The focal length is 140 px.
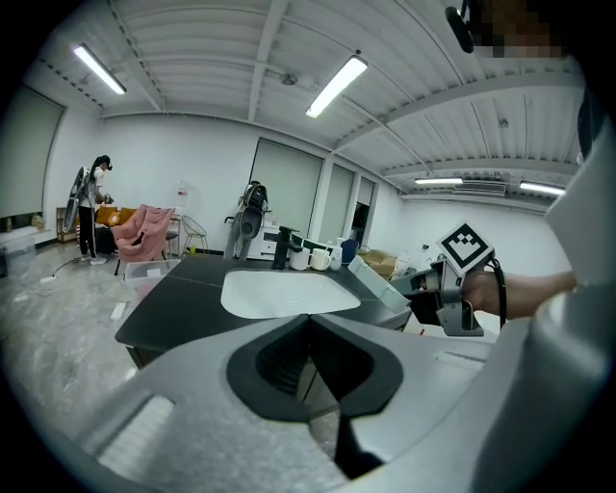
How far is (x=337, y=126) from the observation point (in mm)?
2323

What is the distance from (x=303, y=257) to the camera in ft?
2.072

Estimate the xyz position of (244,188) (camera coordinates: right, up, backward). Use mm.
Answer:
(-1252, 1147, -2662)

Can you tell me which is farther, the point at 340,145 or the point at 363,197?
the point at 363,197

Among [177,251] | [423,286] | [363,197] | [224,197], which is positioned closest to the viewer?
[423,286]

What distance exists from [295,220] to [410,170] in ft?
10.259

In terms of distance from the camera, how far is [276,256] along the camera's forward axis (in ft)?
2.074

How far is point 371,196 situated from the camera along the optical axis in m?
4.104

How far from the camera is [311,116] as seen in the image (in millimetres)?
1740

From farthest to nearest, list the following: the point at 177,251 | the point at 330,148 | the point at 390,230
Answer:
the point at 390,230 → the point at 330,148 → the point at 177,251

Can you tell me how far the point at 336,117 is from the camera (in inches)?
81.48

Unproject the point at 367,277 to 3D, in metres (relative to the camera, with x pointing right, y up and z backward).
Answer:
(0.092, -0.050, -0.214)

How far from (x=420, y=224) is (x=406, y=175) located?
1.644m

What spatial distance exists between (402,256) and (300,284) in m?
4.600

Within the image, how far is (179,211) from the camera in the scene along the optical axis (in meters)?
2.013

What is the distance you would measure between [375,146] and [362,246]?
273.3cm

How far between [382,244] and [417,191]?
2211mm

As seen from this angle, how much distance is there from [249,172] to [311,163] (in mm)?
1462

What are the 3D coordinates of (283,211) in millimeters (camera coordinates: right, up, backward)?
(-545, 771, -3191)

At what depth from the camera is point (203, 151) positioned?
215.2 centimetres

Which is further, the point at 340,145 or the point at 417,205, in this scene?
the point at 417,205

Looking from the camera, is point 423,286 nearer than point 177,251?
Yes

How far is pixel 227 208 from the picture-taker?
259.4 cm
